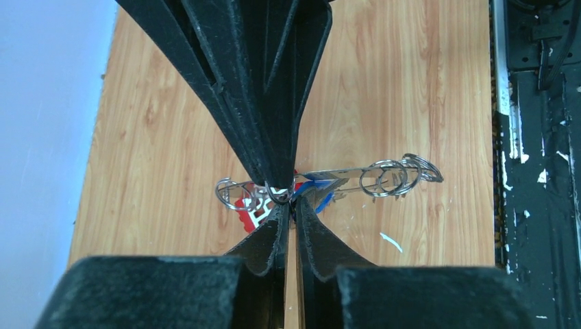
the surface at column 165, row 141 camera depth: 0.53 meters
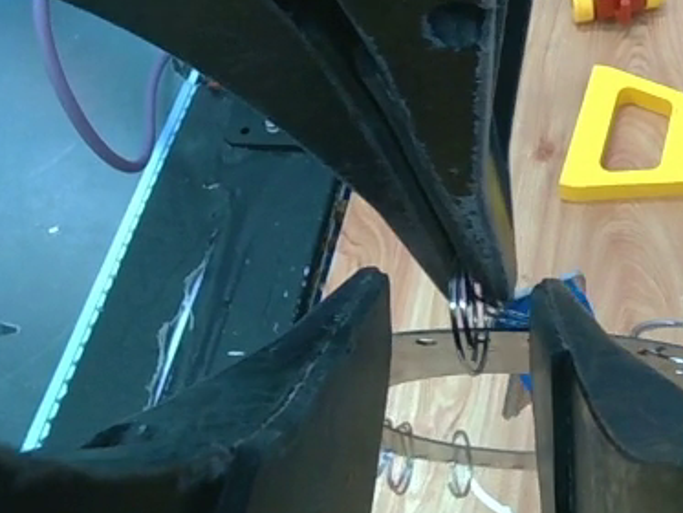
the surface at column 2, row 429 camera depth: 0.47 meters
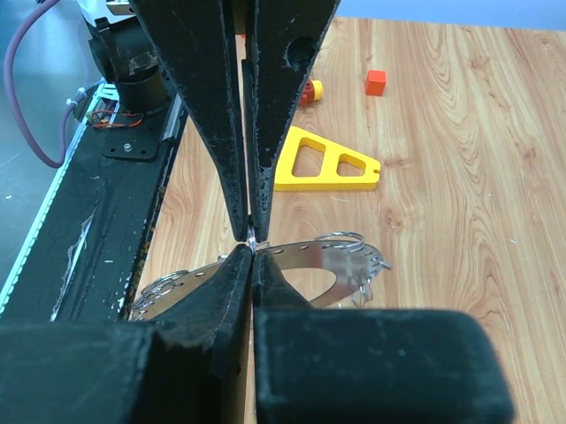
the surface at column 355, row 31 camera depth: 0.64 meters
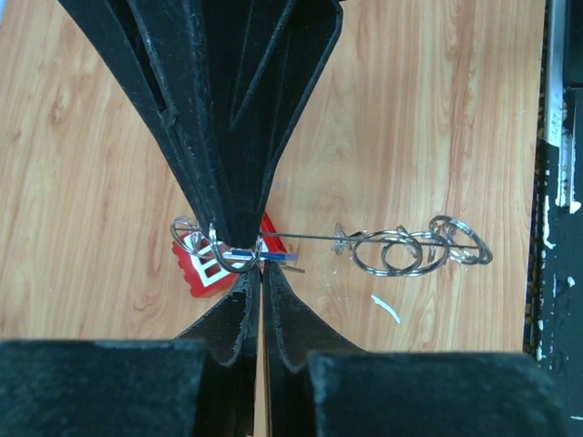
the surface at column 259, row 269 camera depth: 0.13 meters
